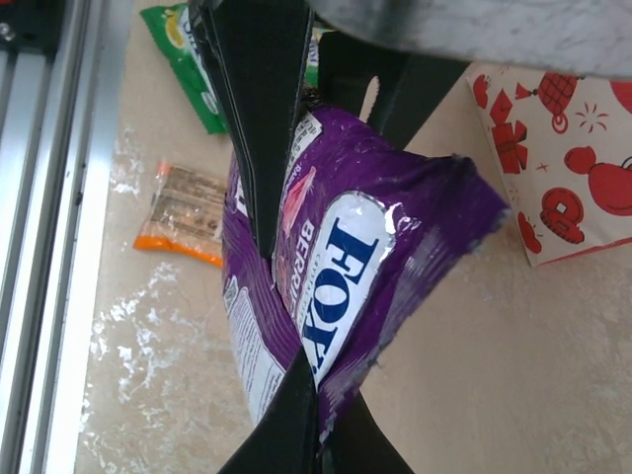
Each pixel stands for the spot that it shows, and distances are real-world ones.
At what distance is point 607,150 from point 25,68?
46.7 cm

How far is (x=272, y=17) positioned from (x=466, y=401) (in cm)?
34.6

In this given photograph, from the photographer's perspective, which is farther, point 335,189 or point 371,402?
point 371,402

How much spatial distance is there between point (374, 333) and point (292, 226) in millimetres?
38

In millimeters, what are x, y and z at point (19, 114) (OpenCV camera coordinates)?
(-250, -102, 328)

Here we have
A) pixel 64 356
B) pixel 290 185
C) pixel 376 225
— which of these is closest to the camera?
pixel 376 225

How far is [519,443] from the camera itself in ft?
1.091

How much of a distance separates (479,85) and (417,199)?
386 mm

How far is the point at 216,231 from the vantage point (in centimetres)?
31.5

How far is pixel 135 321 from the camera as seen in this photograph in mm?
304

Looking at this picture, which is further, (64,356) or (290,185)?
(64,356)

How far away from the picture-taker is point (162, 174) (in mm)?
325

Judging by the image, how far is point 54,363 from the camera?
0.950 feet

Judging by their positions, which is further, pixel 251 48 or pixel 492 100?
pixel 492 100

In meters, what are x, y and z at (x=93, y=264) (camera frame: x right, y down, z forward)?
(-0.178, 0.024, 0.311)

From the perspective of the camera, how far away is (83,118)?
33.6 centimetres

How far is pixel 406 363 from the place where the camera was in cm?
33.2

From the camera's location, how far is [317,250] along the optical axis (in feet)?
0.256

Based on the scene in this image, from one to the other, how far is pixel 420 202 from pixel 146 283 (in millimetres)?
297

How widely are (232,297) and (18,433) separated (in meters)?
0.254

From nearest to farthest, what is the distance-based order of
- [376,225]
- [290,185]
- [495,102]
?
[376,225], [290,185], [495,102]

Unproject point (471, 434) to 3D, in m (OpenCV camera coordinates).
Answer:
(0.134, 0.169, 0.328)

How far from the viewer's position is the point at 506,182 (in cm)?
38.3
